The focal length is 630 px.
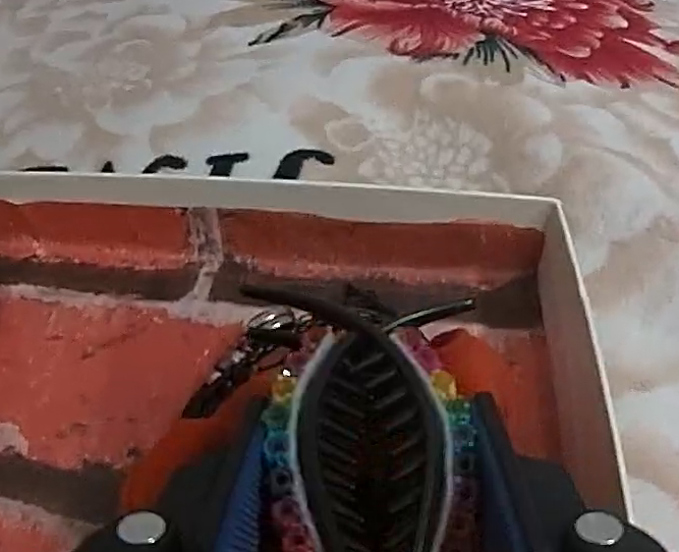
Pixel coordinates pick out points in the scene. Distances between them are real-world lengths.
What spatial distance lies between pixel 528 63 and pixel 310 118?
0.134m

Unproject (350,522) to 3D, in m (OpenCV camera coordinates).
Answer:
(0.002, 0.040, 0.096)

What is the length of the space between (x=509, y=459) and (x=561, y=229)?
11.1 centimetres

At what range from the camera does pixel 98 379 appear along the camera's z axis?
0.187 meters

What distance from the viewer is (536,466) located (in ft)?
0.304

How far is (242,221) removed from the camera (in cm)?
21.6

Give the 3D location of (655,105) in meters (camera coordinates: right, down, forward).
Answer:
(0.169, -0.090, 0.298)

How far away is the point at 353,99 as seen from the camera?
299 mm

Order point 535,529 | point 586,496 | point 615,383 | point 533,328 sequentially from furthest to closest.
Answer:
point 533,328
point 615,383
point 586,496
point 535,529

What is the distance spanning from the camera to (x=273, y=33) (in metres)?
0.376

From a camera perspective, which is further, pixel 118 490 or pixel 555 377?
pixel 555 377

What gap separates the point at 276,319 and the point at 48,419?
0.257ft

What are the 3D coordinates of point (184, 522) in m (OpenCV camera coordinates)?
(-0.022, 0.035, 0.082)

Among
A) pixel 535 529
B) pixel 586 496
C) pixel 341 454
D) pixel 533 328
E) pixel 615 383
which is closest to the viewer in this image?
pixel 535 529

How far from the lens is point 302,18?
39.5cm

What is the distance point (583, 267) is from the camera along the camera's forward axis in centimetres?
21.1

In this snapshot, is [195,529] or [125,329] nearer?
[195,529]

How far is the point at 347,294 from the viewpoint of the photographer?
0.688ft

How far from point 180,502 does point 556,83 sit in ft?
0.972

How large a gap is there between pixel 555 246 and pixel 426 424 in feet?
0.352

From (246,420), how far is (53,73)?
32.5cm

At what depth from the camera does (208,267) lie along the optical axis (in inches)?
8.77

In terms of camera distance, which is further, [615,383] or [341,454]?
[615,383]
